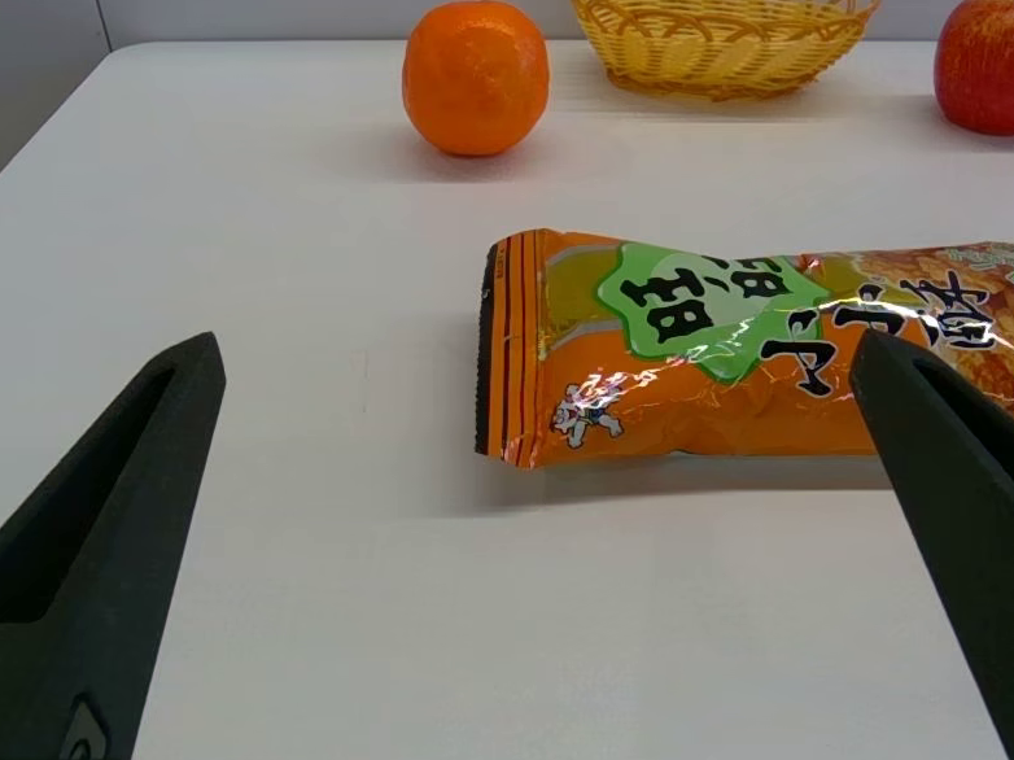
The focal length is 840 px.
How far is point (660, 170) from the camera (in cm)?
44.2
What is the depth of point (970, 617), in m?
0.094
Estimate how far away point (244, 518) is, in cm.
26.1
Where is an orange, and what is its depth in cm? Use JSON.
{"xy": [476, 75], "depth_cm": 40.4}
